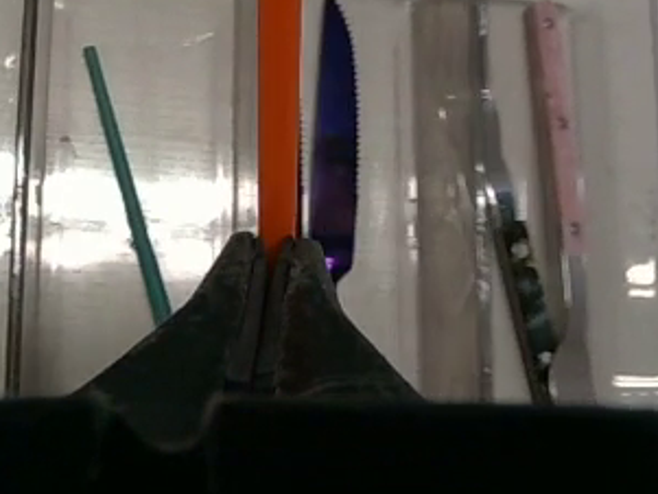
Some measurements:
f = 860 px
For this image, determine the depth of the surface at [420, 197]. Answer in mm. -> 367mm.
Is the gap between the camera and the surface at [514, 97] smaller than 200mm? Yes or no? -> No.
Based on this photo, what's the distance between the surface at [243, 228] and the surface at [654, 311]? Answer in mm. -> 190mm.
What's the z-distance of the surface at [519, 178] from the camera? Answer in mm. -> 376mm.
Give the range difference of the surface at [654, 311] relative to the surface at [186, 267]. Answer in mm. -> 53mm.
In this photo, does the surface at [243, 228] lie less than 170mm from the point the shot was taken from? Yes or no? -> No.
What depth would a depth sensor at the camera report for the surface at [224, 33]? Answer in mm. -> 349mm.
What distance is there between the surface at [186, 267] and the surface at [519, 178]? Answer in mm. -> 148mm.
